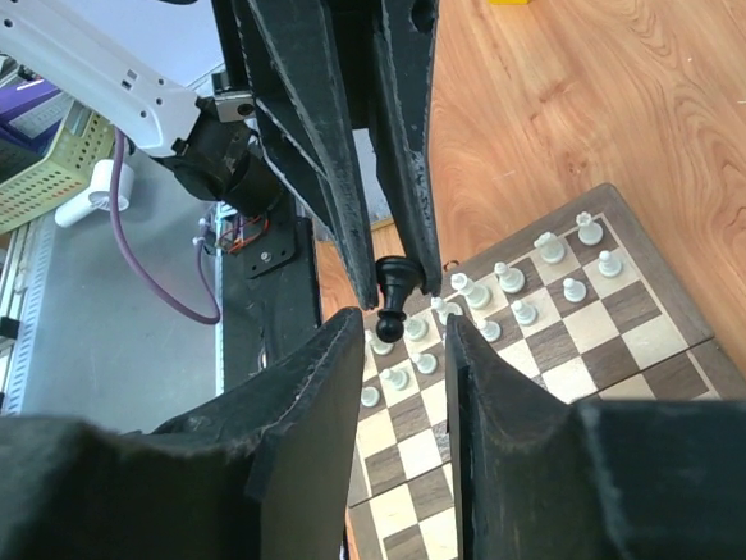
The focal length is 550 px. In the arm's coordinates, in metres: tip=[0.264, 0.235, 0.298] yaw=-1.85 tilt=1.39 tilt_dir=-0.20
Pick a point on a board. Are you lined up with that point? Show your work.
Board: at (619, 345)
Spot straight below the gripper: (588, 460)
Error right in the image: about 0.036 m
Error up in the image: about 0.068 m
Image right, in the arm's axes = (cos(yaw), sin(yaw)) = (cos(-1.85), sin(-1.85)) = (-0.276, -0.961)
Image up, in the arm's axes = (-sin(yaw), cos(yaw)) = (0.961, -0.276)
Move = error right * image right + error up * image up = 0.036 * (-0.276, -0.961) + 0.068 * (0.961, -0.276) = (0.055, -0.053) m
Target = tip + move = (0.264, 0.235) + (0.055, -0.053) = (0.319, 0.182) m
Distance to move = sqrt(0.055^2 + (-0.053)^2) = 0.076 m
Lined up (within 0.02 m)? 0.076 >= 0.02, so no
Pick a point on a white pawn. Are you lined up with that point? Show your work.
White pawn: at (590, 232)
Spot straight below the gripper: (588, 460)
Error right in the image: about 0.029 m
Error up in the image: about 0.156 m
Image right, in the arm's axes = (cos(yaw), sin(yaw)) = (cos(-1.85), sin(-1.85)) = (-0.276, -0.961)
Image up, in the arm's axes = (-sin(yaw), cos(yaw)) = (0.961, -0.276)
Move = error right * image right + error up * image up = 0.029 * (-0.276, -0.961) + 0.156 * (0.961, -0.276) = (0.142, -0.071) m
Target = tip + move = (0.264, 0.235) + (0.142, -0.071) = (0.406, 0.164) m
Distance to move = sqrt(0.142^2 + (-0.071)^2) = 0.159 m
Lined up (within 0.02 m)? 0.159 >= 0.02, so no
